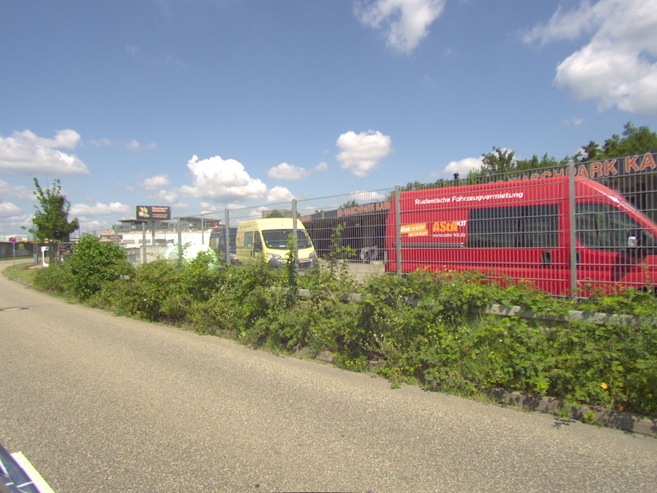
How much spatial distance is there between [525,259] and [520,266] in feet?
0.47

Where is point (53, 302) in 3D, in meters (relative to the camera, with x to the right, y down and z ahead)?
(-8.87, 1.76, 12.95)

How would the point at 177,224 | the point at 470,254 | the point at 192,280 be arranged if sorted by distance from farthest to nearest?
the point at 177,224
the point at 192,280
the point at 470,254

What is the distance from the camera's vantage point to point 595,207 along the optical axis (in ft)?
16.4

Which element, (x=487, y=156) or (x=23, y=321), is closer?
(x=23, y=321)

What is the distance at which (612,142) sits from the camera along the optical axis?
39.8 metres

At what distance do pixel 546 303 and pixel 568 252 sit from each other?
2.28m

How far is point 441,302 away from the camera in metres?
4.64

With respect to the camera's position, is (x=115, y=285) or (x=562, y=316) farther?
(x=115, y=285)

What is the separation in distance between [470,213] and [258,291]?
3732 mm

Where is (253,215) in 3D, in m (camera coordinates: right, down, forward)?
(-1.73, -0.68, 9.40)

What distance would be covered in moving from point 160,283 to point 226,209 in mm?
2417

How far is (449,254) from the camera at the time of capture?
291 inches

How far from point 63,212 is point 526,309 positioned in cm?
3514

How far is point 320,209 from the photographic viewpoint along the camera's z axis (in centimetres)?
807

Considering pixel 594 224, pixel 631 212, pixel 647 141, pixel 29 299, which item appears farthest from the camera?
pixel 647 141

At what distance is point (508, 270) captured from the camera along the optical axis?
22.3 feet

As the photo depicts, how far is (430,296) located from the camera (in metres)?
5.46

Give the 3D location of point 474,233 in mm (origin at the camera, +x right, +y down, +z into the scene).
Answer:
(2071, -187, 5909)

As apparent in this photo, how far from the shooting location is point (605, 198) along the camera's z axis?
604cm

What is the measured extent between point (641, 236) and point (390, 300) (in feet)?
11.3

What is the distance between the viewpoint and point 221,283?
25.2ft

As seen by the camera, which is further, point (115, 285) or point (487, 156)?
point (487, 156)
